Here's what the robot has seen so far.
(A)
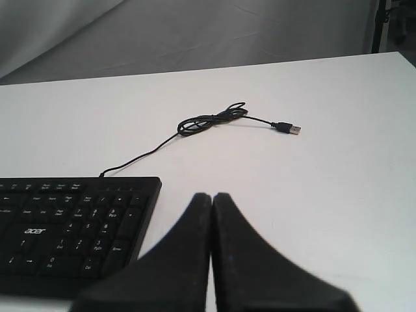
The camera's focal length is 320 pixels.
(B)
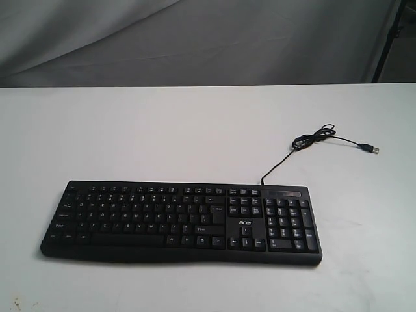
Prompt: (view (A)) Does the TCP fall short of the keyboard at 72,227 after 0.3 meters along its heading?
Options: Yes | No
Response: No

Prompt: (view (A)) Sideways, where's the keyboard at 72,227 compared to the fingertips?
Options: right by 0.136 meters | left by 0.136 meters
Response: left by 0.136 meters

